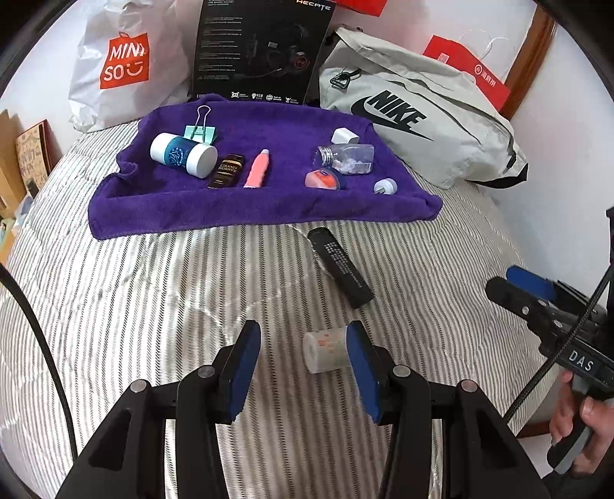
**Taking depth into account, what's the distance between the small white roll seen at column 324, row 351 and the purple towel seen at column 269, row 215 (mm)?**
125

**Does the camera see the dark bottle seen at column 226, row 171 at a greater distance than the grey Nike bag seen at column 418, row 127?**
No.

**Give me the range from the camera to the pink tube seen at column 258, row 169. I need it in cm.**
22.8

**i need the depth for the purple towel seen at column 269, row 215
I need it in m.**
0.203

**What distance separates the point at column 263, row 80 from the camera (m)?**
0.314

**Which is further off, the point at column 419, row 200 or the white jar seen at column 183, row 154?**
point at column 419, row 200

